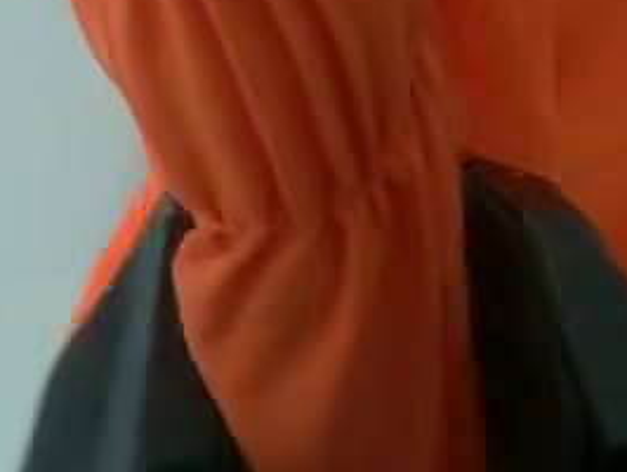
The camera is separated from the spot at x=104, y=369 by 2.4in.
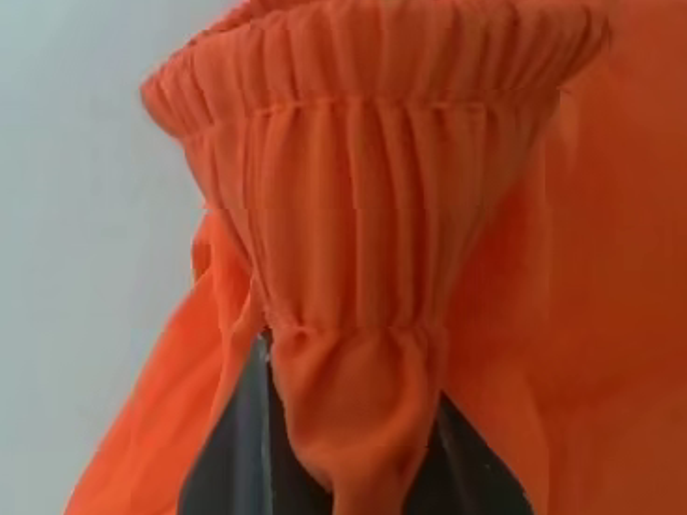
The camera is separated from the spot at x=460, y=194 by 2.5in.
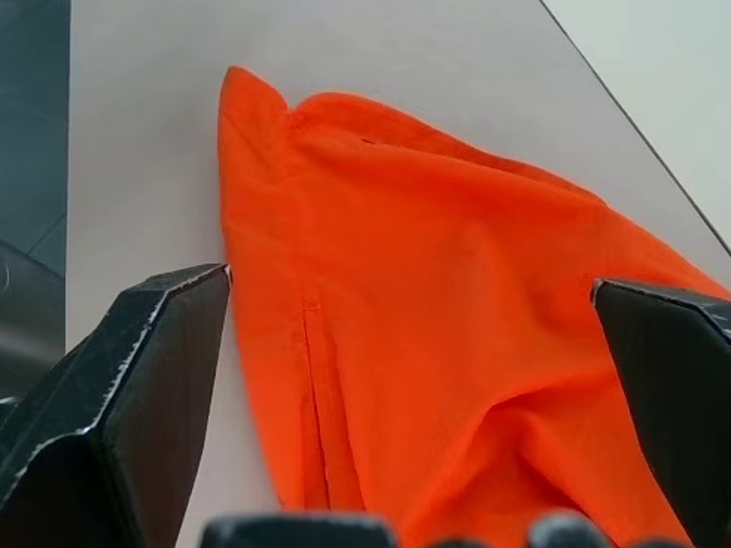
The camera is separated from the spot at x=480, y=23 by 16.7in.
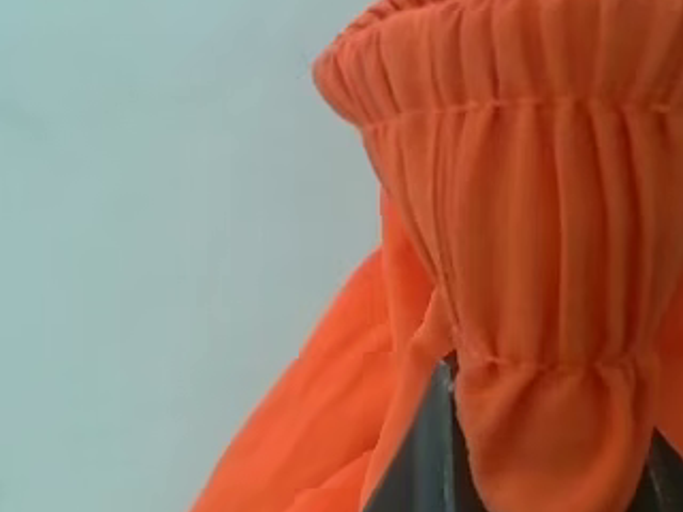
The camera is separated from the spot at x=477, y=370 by 2.6in.
